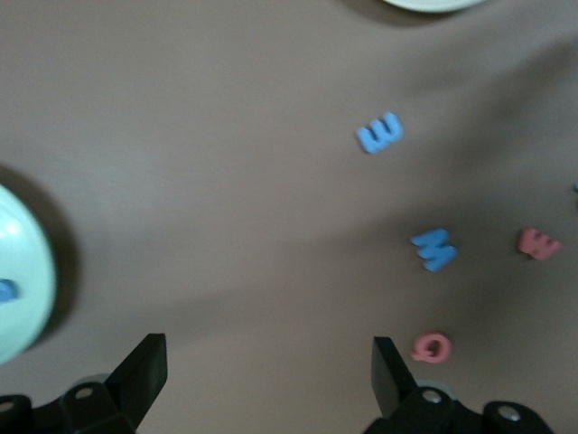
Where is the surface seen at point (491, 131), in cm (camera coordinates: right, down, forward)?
(19.2, -8.6, 33.4)

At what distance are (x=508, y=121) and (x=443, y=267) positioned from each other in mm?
153

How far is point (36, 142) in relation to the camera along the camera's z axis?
323mm

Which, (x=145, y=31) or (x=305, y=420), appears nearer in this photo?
(x=145, y=31)

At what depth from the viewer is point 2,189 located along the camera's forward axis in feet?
0.993

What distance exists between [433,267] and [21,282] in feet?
1.315

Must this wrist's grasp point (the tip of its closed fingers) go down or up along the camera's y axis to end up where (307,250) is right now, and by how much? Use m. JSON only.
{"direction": "up", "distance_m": 0.033}

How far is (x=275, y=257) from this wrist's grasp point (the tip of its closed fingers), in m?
0.184

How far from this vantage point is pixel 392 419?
0.293 feet

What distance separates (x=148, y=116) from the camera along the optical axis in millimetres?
322

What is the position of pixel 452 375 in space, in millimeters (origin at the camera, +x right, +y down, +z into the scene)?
(172, 166, 372)

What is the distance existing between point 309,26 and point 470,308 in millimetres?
319

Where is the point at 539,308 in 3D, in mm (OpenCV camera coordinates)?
(259, 92, 363)

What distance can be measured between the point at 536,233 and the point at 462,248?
7.2 centimetres

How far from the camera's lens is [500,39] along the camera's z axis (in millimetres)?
321

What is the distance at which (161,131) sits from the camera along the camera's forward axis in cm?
32.5

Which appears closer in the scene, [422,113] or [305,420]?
[422,113]

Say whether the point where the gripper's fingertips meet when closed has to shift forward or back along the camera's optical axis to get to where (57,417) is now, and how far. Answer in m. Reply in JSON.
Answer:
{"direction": "back", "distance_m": 0.066}

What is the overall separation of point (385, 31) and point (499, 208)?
20.3 centimetres

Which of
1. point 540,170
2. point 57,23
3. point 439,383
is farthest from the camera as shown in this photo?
point 439,383

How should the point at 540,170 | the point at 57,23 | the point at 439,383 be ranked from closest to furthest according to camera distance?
the point at 57,23, the point at 540,170, the point at 439,383

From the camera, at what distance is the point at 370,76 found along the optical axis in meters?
0.323

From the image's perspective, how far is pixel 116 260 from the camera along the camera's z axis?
1.121ft

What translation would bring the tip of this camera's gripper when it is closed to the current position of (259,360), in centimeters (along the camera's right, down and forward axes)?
(-2.3, 8.2, 19.8)

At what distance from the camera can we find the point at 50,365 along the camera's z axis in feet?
1.169

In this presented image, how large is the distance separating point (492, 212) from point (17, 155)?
1.506 feet

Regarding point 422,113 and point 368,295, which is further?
point 368,295
